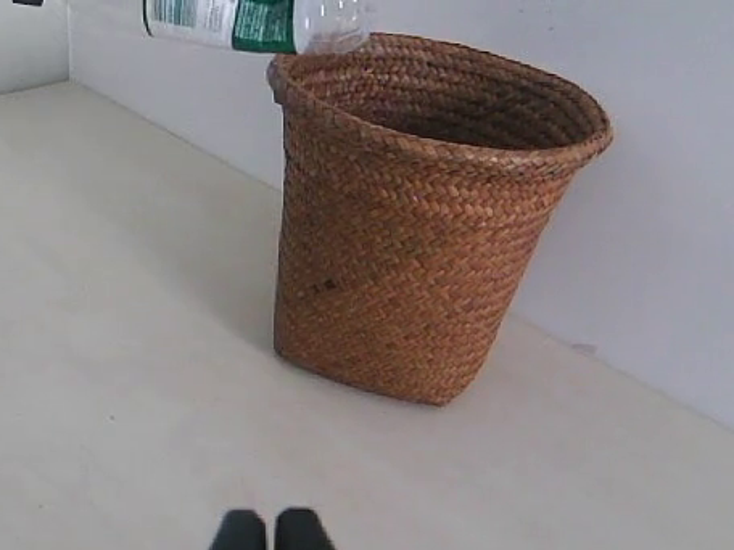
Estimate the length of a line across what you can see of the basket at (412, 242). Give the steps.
Actual span ≈ 30.7 cm
Edge pixels: (339, 381), (460, 45)
Apparent span = √((460 - 339)² + (381 - 45)²) = 357 px
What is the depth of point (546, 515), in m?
0.58
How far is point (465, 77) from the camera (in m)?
0.69
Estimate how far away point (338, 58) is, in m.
0.67
